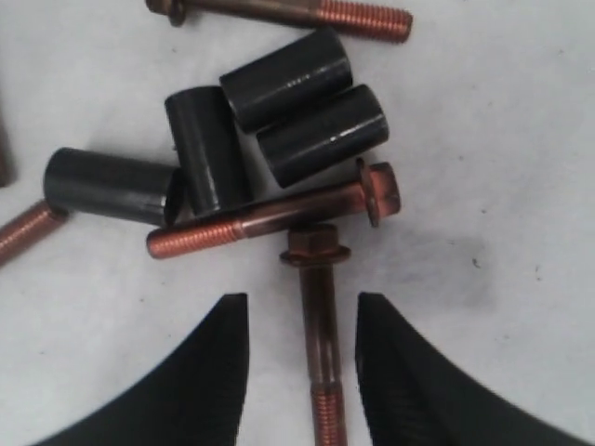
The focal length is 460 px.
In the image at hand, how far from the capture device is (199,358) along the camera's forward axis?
8.4cm

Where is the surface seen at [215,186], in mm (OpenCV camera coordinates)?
(-23, -5, 125)

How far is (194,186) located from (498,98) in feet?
0.308

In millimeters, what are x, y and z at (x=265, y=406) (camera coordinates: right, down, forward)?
(-10, 64, 146)

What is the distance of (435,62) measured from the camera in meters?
0.139

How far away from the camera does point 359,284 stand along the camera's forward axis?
143mm

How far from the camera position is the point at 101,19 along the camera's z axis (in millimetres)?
139

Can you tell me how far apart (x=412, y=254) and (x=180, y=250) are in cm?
7.0

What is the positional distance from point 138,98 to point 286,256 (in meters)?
0.066

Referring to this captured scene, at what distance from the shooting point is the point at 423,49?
139 mm

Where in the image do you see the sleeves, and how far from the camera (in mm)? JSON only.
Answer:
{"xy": [321, 134], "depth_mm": 127}

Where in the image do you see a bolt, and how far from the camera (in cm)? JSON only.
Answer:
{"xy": [321, 345], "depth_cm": 13.5}

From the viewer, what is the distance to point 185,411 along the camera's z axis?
0.222ft

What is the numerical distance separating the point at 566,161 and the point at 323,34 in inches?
3.26

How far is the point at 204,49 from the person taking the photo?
0.139 m

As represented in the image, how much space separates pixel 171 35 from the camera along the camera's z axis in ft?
0.456
